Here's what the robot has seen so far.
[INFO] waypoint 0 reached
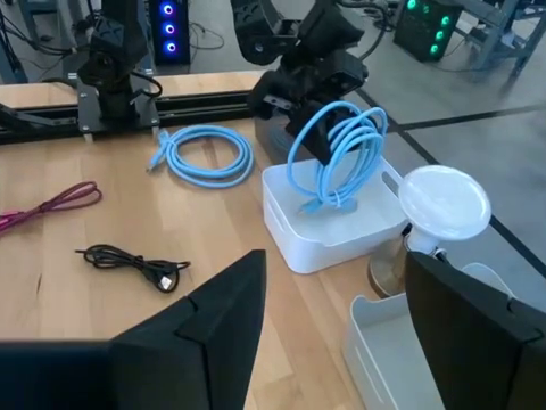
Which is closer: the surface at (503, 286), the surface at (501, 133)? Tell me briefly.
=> The surface at (503, 286) is closest.
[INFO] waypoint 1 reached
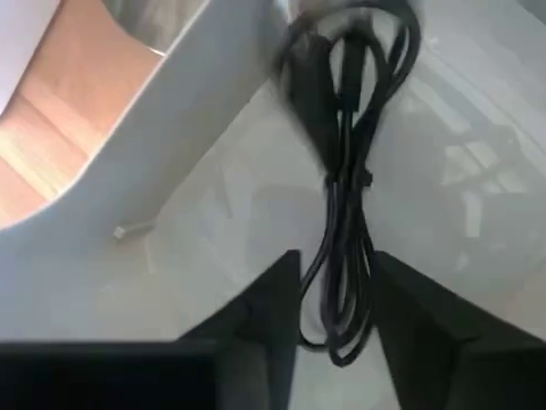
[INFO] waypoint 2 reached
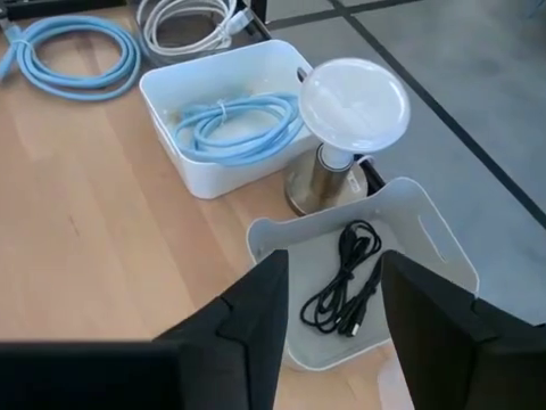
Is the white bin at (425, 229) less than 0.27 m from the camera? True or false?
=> false
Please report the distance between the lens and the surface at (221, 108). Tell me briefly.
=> I'd estimate 0.47 m.
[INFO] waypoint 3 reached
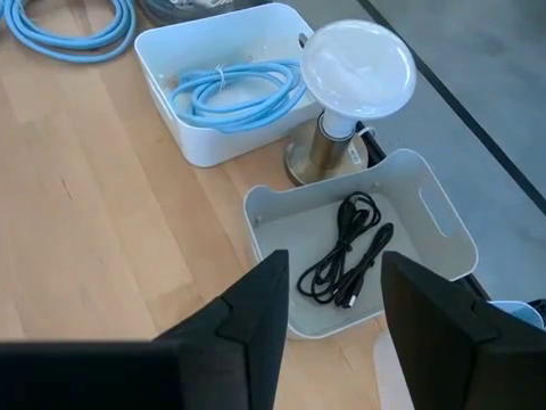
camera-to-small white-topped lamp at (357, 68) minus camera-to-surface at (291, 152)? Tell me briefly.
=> Close to -0.14 m.
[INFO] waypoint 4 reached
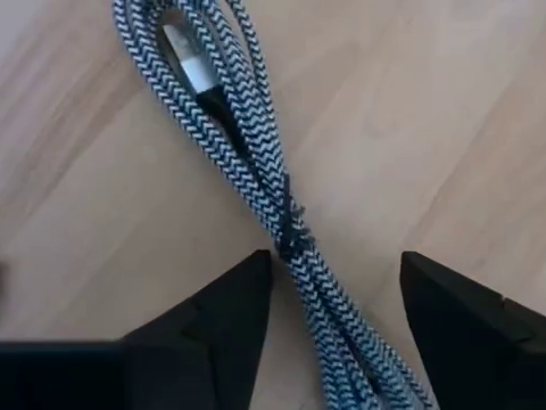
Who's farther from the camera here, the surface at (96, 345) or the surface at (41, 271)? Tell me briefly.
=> It's the surface at (41, 271).
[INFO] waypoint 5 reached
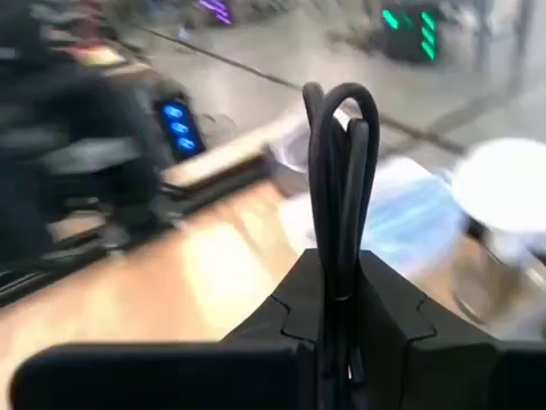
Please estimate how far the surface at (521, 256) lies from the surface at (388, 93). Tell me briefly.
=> Roughly 2.82 m in a straight line.
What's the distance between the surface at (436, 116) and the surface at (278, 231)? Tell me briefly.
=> It comes to 2.25 m.
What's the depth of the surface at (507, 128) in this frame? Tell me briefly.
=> 2.11 m.
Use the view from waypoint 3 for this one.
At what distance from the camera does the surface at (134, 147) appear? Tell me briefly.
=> About 0.42 m.
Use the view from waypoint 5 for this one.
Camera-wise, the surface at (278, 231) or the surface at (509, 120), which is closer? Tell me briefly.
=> The surface at (278, 231) is nearer.
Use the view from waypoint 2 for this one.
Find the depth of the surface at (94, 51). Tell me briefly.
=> Its depth is about 0.53 m.
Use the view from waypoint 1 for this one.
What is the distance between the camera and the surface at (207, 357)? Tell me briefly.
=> I'd say 0.03 m.
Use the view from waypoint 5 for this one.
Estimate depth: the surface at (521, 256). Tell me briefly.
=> The surface at (521, 256) sits about 0.32 m away.
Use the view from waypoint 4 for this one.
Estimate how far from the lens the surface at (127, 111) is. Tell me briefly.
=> Roughly 0.11 m.
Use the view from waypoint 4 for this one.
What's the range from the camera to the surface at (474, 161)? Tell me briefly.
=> 0.12 m.
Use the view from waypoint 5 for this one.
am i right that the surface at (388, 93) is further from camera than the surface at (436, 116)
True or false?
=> true
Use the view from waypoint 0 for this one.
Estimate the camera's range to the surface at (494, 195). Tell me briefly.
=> Looks like 1.97 m.
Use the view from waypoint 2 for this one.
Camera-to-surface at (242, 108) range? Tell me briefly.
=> Approximately 0.47 m.
